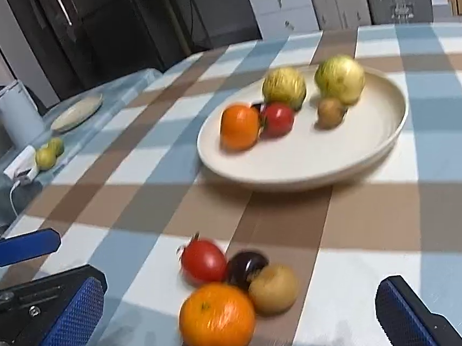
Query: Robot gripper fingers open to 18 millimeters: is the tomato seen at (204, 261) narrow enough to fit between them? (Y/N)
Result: N
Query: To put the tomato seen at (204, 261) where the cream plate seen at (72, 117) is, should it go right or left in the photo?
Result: Left
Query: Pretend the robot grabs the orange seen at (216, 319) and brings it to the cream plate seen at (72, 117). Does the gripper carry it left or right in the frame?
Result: Left
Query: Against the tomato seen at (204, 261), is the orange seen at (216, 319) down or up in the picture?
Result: Down
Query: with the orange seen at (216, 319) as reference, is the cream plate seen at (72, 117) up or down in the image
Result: Up
